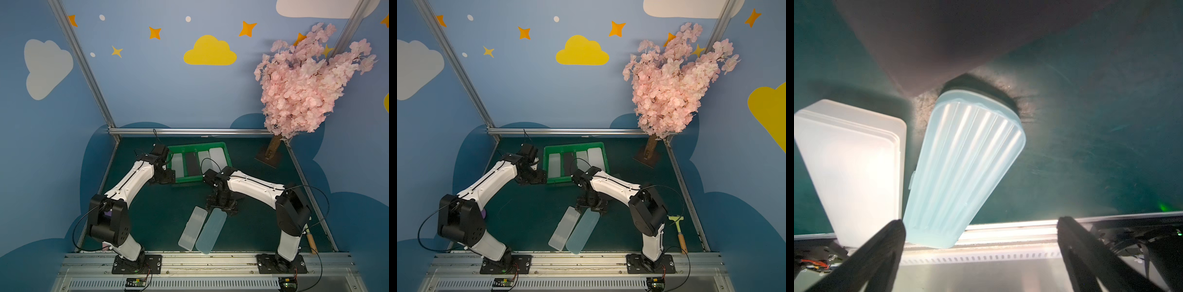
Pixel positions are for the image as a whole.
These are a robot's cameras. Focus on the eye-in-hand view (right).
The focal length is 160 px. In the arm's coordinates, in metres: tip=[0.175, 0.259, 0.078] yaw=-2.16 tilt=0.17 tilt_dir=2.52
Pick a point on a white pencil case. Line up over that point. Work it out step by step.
White pencil case: at (851, 161)
Going straight down, the gripper lands at: (978, 164)
Error right in the picture ≈ -0.103 m
Error up in the picture ≈ 0.006 m
Picture right, in the arm's axes = (cos(yaw), sin(yaw)) = (cos(-2.16), sin(-2.16)) = (-0.556, -0.831)
Picture up, in the arm's axes = (-sin(yaw), cos(yaw)) = (0.831, -0.556)
Move = error right × picture right + error up × picture up = -0.103 × (-0.556, -0.831) + 0.006 × (0.831, -0.556) = (0.062, 0.082) m
Goal = tip + move = (0.175, 0.259) + (0.062, 0.082) = (0.237, 0.341) m
Distance to move = √(0.062² + 0.082²) = 0.103 m
Already lined up (within 0.02 m)? 0.103 ≥ 0.02, so no
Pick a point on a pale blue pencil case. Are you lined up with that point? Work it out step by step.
Pale blue pencil case: at (964, 164)
Going straight down, the gripper lands at: (978, 164)
Error right in the picture ≈ -0.012 m
Error up in the picture ≈ -0.001 m
Picture right, in the arm's axes = (cos(yaw), sin(yaw)) = (cos(-2.16), sin(-2.16)) = (-0.556, -0.831)
Picture up, in the arm's axes = (-sin(yaw), cos(yaw)) = (0.831, -0.556)
Move = error right × picture right + error up × picture up = -0.012 × (-0.556, -0.831) + (-0.001) × (0.831, -0.556) = (0.006, 0.011) m
Goal = tip + move = (0.175, 0.259) + (0.006, 0.011) = (0.181, 0.270) m
Distance to move = √(0.006² + 0.011²) = 0.013 m
Lined up (within 0.02 m)? 0.013 < 0.02, so yes
